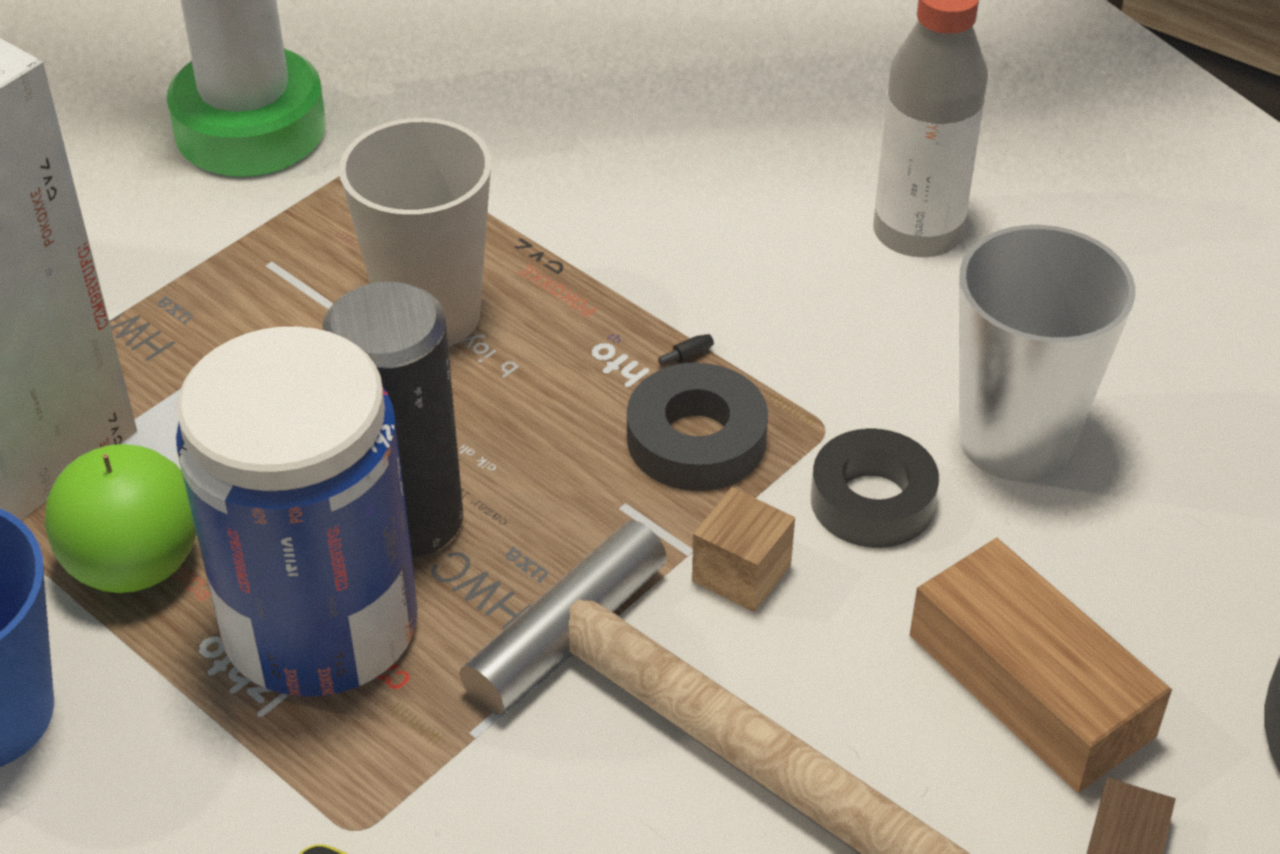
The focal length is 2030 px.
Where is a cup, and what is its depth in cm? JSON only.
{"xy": [422, 237], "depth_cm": 98.1}
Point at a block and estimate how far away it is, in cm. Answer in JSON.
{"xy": [742, 549], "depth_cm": 91.1}
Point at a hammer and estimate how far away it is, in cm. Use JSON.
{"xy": [682, 695], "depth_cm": 86.7}
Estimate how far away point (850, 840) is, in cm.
83.0
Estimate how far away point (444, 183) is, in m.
1.038
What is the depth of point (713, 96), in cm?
119.7
